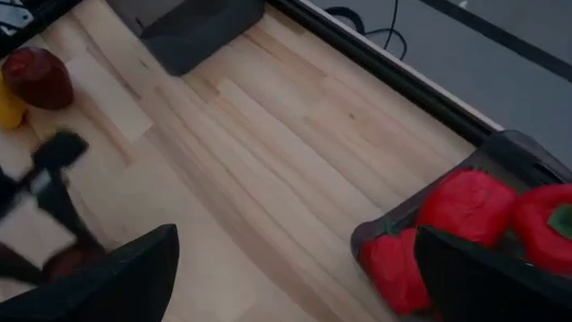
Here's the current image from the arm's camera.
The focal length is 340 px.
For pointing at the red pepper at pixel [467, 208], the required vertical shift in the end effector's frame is down.
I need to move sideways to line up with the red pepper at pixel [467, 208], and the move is 163 mm right.
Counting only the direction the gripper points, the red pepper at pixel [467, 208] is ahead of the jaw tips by 173 mm.
